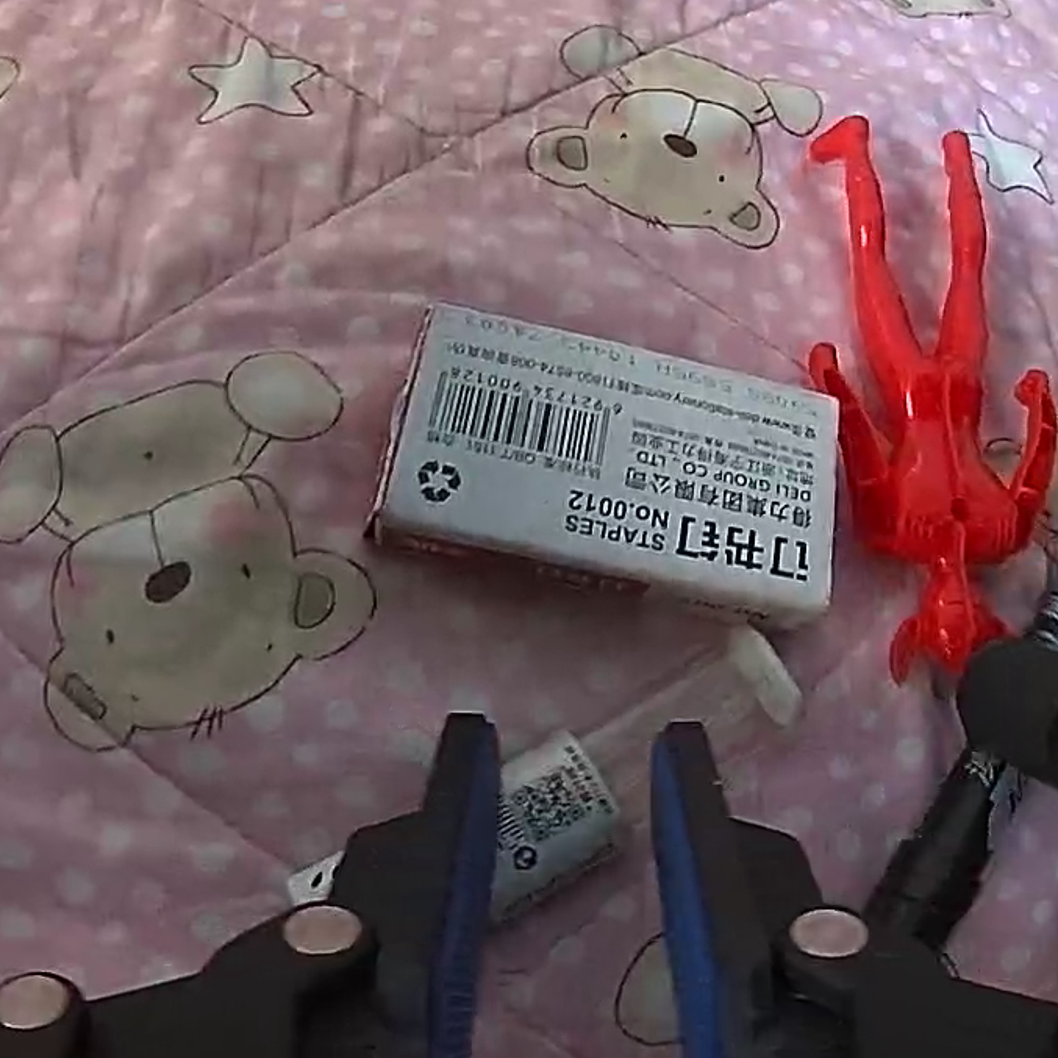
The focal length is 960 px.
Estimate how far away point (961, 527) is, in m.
0.156
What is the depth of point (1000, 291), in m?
0.194
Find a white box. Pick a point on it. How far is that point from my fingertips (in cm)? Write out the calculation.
Where the fingertips would meet: pixel (571, 749), depth ≈ 13.1 cm
White box: pixel (593, 460), depth ≈ 14.1 cm
Forward = object depth - fingertip depth = 14.1 - 13.1 = 1.0 cm
Right of the fingertips ≈ 0.3 cm
Down from the fingertips ≈ -4.1 cm
Straight-line distance = sqrt(forward^2 + right^2 + down^2) = sqrt(1.0^2 + 0.3^2 + (-4.1)^2) = 4.2 cm
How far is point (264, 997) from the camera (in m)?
0.066
